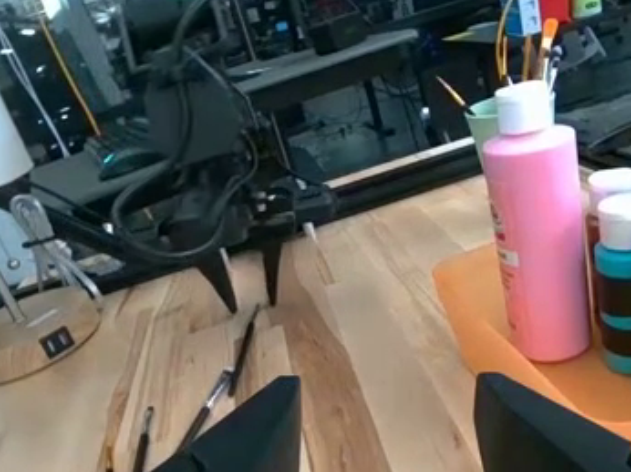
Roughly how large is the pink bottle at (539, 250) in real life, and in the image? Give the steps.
Physical size: about 16.4 cm
Edge pixels: (523, 83), (550, 361)
Size in the image = sqrt((550 - 523)^2 + (361 - 83)^2) = 279 px
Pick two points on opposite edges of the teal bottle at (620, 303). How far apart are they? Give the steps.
Physical size: about 10.1 cm
Edge pixels: (618, 370), (626, 193)
Size in the image = sqrt((626 - 618)^2 + (370 - 193)^2) = 177 px
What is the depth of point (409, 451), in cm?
33.1
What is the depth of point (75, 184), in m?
1.053
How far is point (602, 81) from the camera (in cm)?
365.7
